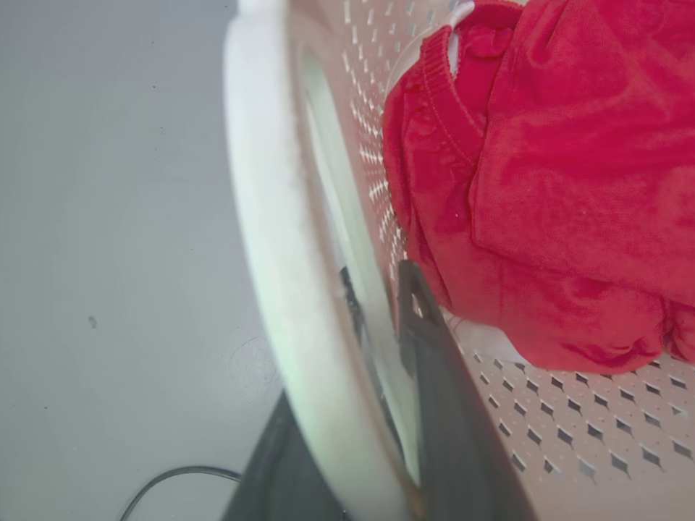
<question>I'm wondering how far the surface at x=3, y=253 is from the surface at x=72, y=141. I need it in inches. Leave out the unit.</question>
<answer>6.6</answer>
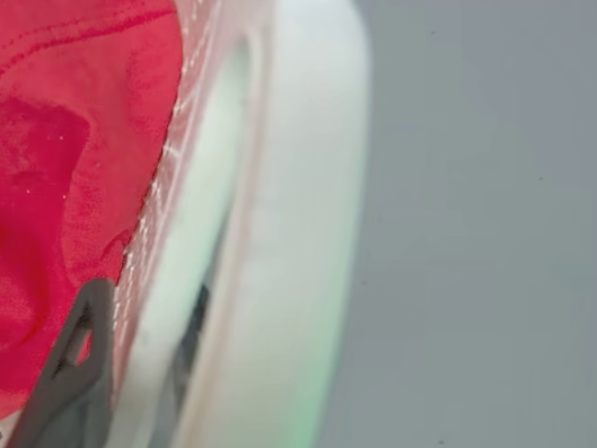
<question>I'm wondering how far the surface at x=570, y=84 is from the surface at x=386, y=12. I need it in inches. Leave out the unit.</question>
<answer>5.2</answer>
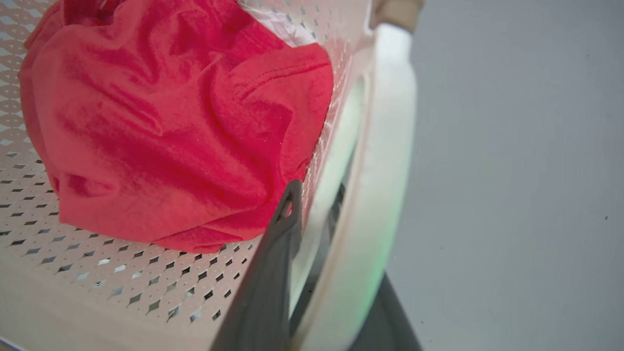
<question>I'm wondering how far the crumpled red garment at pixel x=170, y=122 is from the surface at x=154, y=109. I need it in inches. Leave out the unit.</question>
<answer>0.7</answer>
